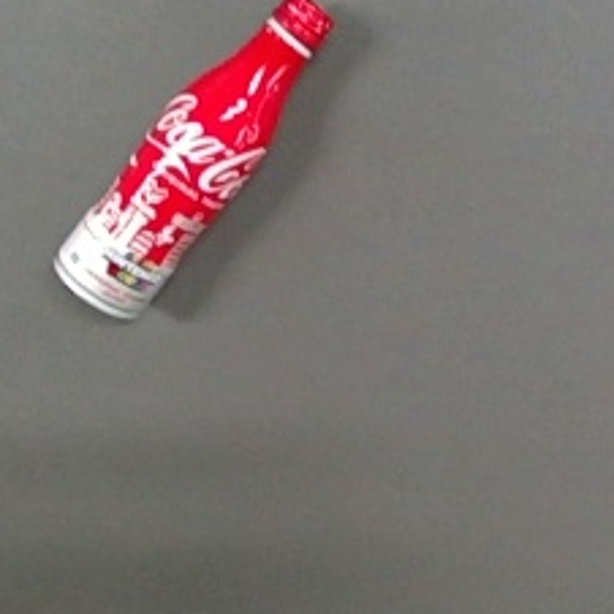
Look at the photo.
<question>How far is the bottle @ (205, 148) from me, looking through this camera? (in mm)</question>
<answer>508</answer>
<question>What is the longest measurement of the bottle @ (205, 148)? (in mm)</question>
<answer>189</answer>
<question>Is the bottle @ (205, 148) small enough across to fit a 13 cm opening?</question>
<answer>Yes</answer>
